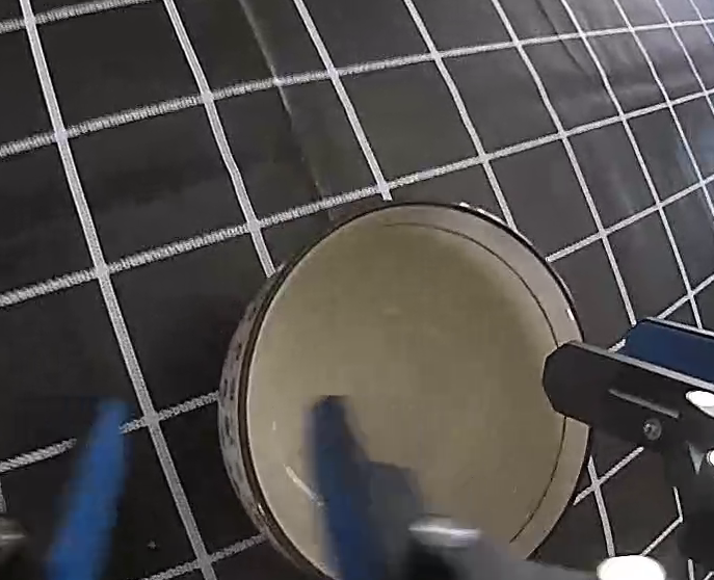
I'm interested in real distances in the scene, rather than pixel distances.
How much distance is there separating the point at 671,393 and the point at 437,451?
67mm

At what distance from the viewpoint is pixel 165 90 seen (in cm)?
19.9

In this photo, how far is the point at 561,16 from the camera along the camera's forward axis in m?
0.294

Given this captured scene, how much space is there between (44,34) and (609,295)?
248 millimetres

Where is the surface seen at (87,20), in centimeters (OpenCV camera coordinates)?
(-9.0, -9.4, 19.2)

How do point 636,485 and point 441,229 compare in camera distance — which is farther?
point 636,485

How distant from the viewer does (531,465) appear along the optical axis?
0.172 metres

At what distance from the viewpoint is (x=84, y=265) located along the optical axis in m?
0.178

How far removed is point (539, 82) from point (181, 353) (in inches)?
7.85

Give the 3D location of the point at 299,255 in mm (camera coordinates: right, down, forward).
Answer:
(-13, -8, 147)

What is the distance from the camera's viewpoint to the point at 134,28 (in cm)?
19.8

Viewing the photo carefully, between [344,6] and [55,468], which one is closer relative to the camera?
[55,468]

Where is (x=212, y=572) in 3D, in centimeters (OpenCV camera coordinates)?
(-4.0, 8.7, 17.7)

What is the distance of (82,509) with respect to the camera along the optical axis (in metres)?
0.091

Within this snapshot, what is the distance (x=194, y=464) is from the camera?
181 mm

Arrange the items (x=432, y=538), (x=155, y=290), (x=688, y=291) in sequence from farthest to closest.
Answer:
(x=688, y=291) > (x=155, y=290) > (x=432, y=538)

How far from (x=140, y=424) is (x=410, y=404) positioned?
0.078 metres

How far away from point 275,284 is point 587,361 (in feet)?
0.257

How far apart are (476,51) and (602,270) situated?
0.109 meters

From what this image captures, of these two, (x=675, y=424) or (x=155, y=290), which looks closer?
(x=675, y=424)

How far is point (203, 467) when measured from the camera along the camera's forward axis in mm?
182

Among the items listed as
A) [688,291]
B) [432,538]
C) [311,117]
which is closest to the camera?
[432,538]

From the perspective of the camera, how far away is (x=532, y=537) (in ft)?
0.530
